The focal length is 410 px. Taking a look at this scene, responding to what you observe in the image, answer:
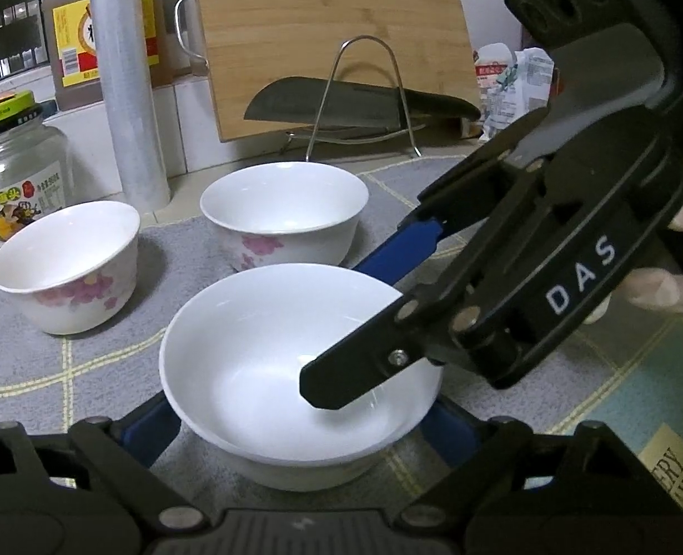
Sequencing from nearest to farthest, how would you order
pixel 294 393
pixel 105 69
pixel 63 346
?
pixel 294 393
pixel 63 346
pixel 105 69

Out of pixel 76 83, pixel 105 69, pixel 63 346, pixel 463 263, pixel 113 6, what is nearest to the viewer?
pixel 463 263

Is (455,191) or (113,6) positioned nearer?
(455,191)

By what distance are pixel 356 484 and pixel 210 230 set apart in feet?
0.77

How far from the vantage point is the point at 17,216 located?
0.26 meters

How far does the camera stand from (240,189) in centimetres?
29.1

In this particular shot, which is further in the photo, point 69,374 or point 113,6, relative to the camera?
point 113,6

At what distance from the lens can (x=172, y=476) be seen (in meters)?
0.15

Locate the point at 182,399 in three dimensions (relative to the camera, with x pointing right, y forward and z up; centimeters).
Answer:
(-5.5, 13.3, -4.3)

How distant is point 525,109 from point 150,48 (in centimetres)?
49.5

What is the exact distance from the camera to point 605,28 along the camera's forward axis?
0.10 meters

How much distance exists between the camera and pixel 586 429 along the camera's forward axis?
0.09 meters

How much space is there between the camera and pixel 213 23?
32.7 cm

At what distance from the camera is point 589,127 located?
0.350 ft

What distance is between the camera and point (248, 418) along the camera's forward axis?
0.16 m

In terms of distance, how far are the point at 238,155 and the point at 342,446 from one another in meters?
0.40

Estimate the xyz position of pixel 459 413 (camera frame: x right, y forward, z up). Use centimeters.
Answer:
(3.8, 12.2, -4.2)

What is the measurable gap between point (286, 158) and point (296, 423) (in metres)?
0.37

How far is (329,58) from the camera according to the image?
1.279ft

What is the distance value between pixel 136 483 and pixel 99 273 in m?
0.17

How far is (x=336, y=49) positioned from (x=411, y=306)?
381 mm

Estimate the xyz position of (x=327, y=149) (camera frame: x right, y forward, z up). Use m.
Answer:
(-0.016, 0.497, 0.159)

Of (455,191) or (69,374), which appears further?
(69,374)
